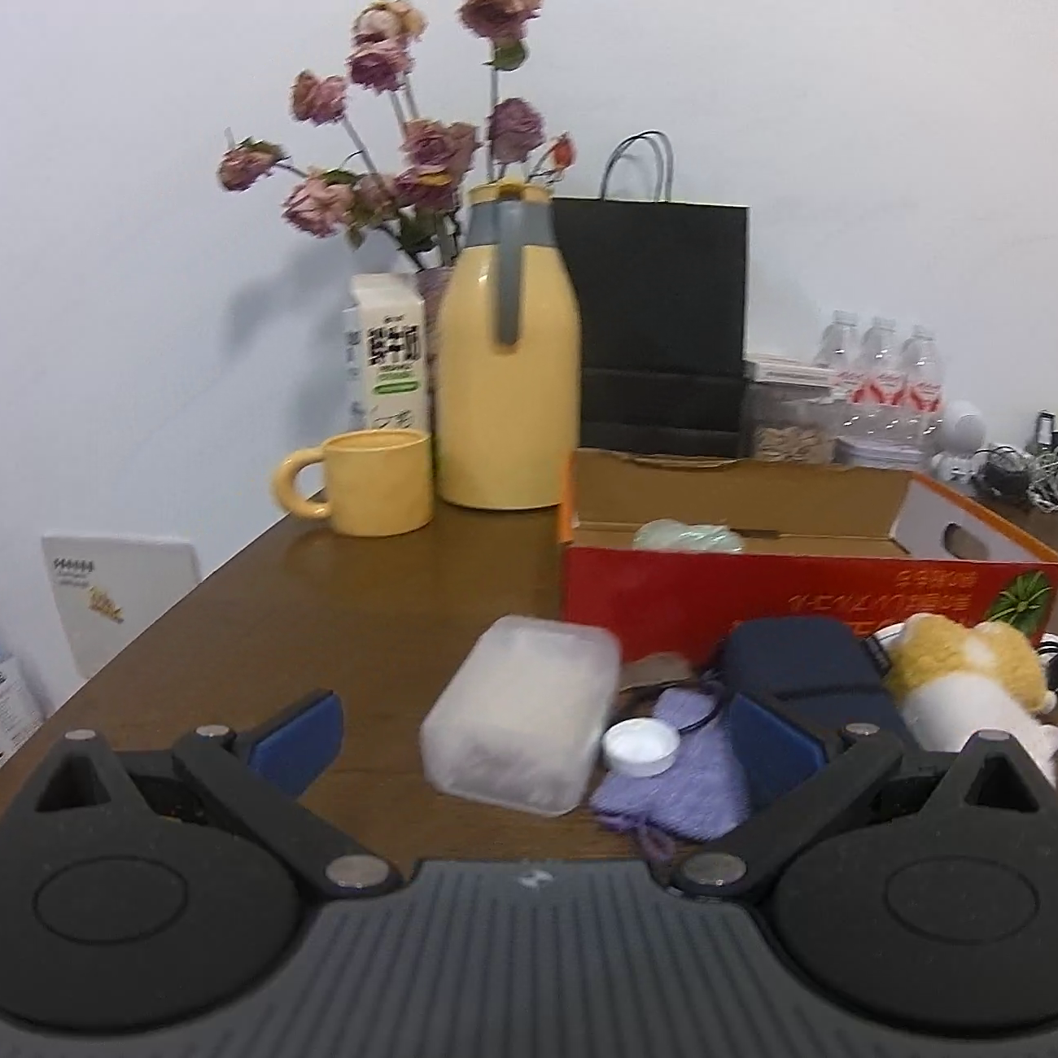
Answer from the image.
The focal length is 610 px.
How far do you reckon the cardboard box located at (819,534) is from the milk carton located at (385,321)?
roughly 18.9 in
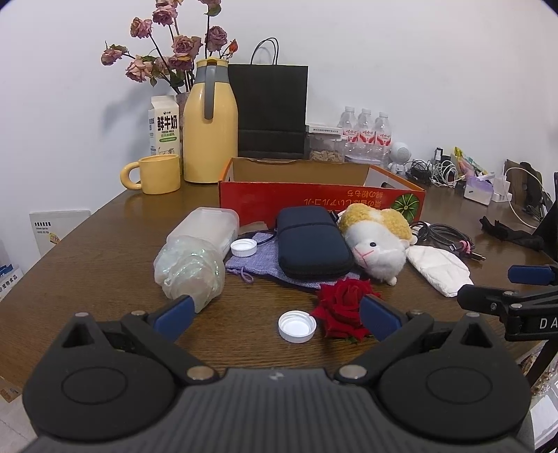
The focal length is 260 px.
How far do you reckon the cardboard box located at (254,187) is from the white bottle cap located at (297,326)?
roughly 8.0 in
